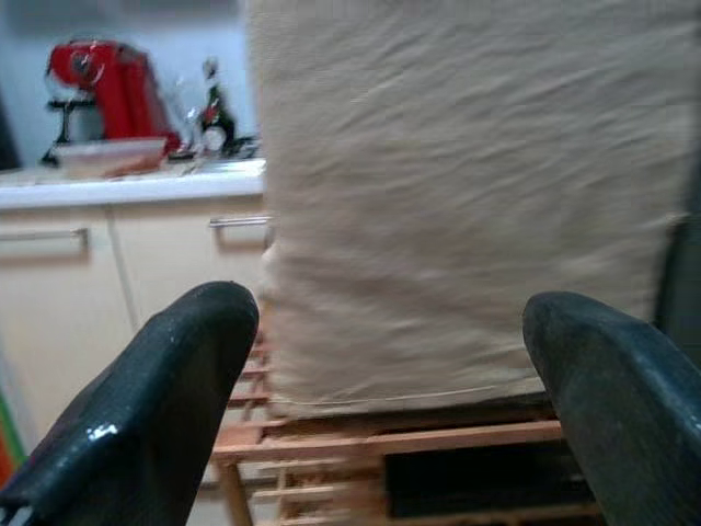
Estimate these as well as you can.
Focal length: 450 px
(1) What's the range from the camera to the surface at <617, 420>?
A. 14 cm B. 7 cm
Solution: B
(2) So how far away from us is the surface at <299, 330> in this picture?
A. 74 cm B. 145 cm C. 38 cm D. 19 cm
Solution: C
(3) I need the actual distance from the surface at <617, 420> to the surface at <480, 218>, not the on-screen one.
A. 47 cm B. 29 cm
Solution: B
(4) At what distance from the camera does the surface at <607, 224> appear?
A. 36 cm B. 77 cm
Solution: A
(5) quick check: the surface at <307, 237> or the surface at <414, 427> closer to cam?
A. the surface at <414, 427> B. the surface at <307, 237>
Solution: B
